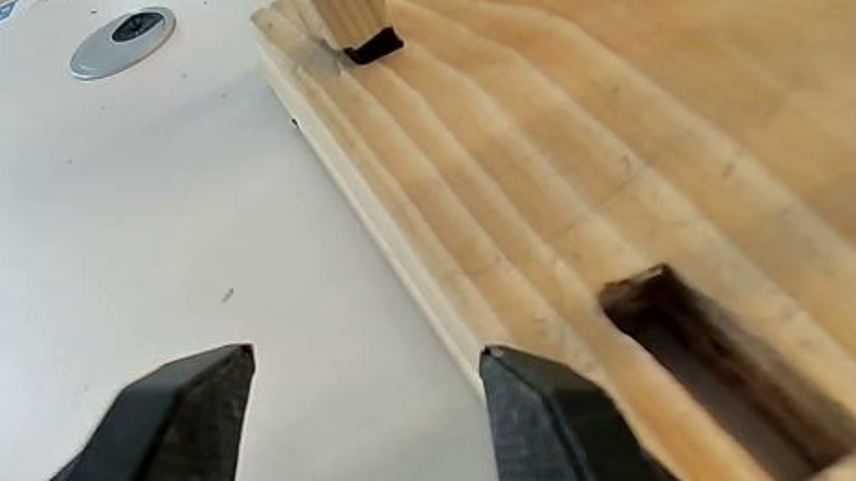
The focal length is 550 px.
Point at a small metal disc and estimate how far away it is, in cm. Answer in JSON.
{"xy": [125, 41], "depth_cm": 29.1}
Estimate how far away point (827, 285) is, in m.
0.104
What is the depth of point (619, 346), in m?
0.107
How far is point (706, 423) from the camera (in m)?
0.095
